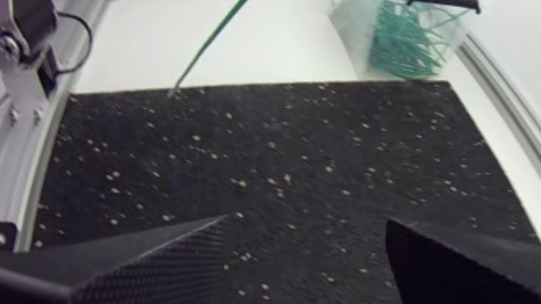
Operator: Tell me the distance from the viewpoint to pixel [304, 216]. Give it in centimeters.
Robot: 38.4 cm
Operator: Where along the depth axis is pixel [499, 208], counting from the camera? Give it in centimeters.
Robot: 39.9 cm
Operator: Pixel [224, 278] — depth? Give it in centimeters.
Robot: 33.4 cm
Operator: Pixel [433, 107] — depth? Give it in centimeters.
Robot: 51.2 cm
